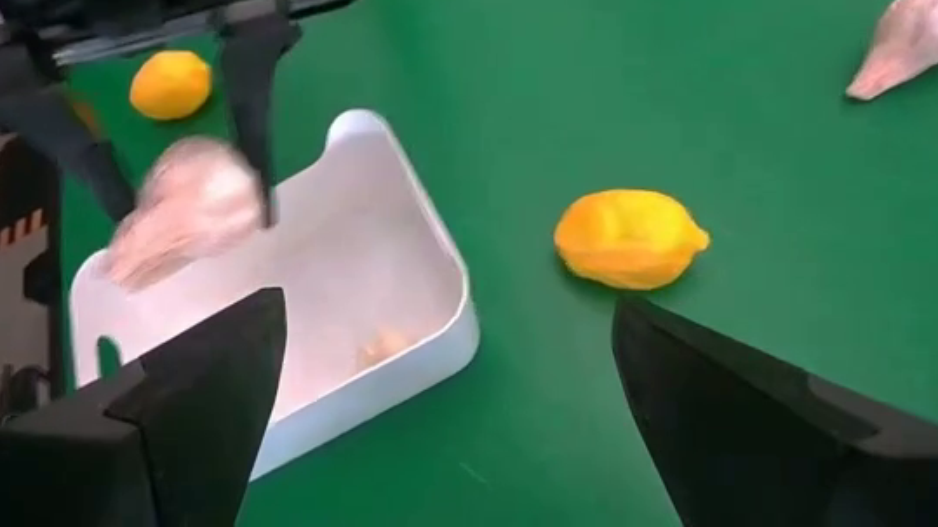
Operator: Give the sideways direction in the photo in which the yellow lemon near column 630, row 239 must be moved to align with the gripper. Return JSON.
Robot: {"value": "left"}
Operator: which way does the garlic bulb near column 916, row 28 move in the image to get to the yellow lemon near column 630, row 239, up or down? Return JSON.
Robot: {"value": "down"}
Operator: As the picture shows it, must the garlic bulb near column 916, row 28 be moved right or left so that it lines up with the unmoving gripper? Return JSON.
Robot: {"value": "left"}
